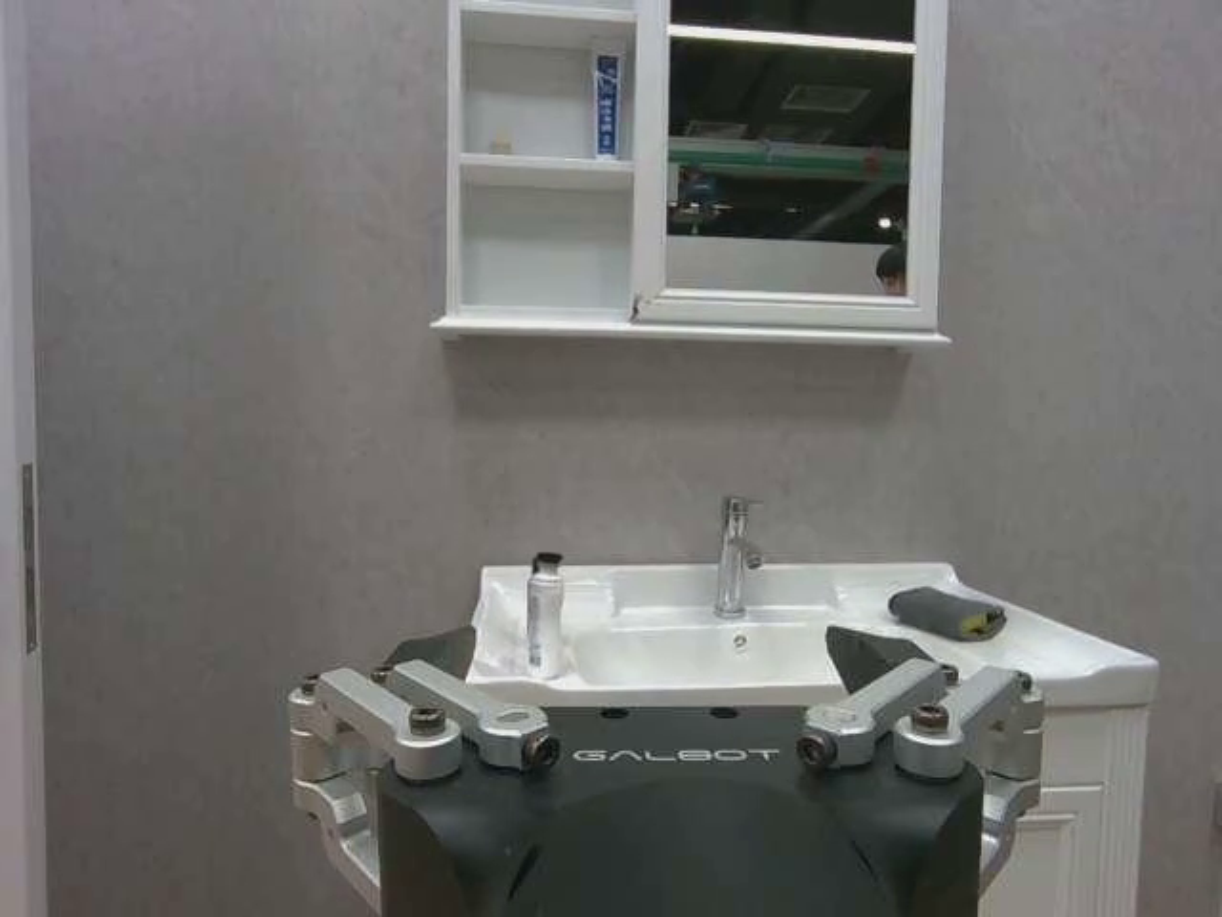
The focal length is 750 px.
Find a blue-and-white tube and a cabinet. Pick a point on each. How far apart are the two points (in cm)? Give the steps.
Blue-and-white tube: at (604, 104), depth ≈ 117.1 cm
Cabinet: at (547, 249), depth ≈ 122.2 cm
Offset in the image plane ≈ 23.3 cm
Depth offset = 122.2 − 117.1 = 5.1 cm
Total distance = √(offset in the image plane² + depth offset²) = √(23.3² + 5.1²) = 23.9 cm
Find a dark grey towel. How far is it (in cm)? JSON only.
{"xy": [946, 614], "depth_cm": 110.6}
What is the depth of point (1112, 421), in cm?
134.1
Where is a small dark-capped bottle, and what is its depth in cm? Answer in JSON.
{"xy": [547, 618], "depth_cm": 90.2}
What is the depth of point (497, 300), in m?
1.217
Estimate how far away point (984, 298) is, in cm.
130.2
